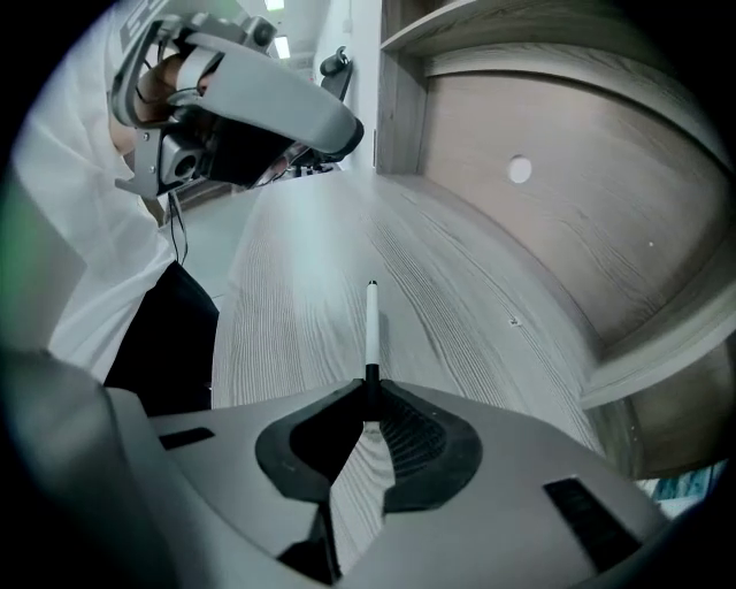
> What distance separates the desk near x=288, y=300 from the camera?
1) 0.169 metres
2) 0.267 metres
1
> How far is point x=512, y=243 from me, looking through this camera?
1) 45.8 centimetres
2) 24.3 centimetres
2
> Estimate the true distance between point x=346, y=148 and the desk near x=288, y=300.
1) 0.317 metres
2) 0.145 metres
2
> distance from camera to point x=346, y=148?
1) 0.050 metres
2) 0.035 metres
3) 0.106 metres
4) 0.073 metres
4
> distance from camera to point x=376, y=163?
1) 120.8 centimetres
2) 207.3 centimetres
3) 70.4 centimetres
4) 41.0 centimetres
4
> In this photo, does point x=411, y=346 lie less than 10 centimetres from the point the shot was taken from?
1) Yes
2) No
2
